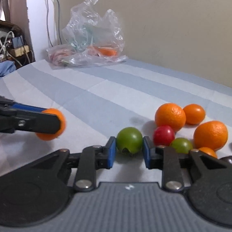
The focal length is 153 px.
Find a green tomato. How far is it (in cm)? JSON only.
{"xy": [129, 140], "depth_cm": 13.9}
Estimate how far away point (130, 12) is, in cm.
40.4
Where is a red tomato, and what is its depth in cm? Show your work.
Pixel: (163, 135)
Edge pixels: (152, 135), (174, 135)
Span in pixels = 174 - 152 = 22 px
Real span ≈ 2.4 cm
Depth = focal length × real span / span in pixels = 153 × 2.4 / 22 = 16.7 cm
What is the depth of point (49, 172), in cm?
6.1
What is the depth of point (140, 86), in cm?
30.4
